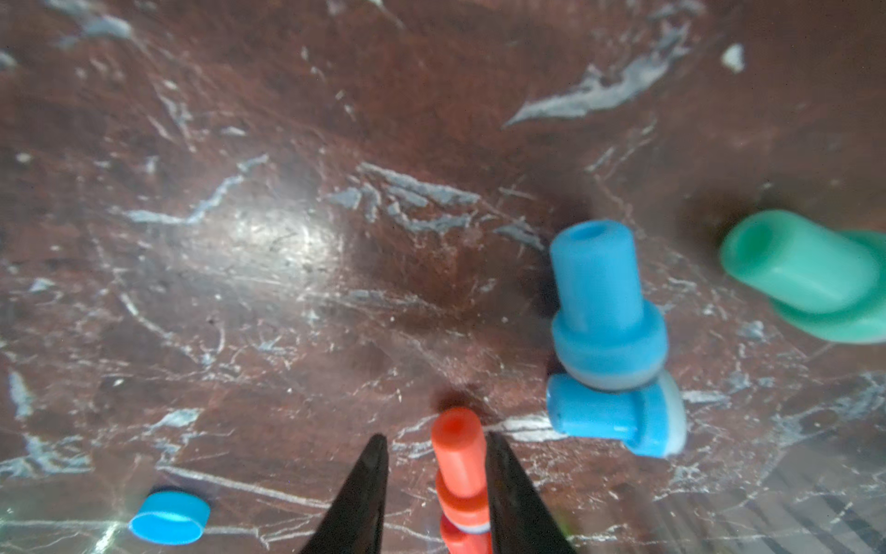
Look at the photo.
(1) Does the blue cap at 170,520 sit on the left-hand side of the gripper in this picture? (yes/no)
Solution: yes
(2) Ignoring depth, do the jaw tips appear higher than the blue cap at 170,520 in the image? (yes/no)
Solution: yes
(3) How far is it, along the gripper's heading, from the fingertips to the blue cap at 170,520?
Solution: 0.9 centimeters
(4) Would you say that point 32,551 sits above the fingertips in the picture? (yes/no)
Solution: no
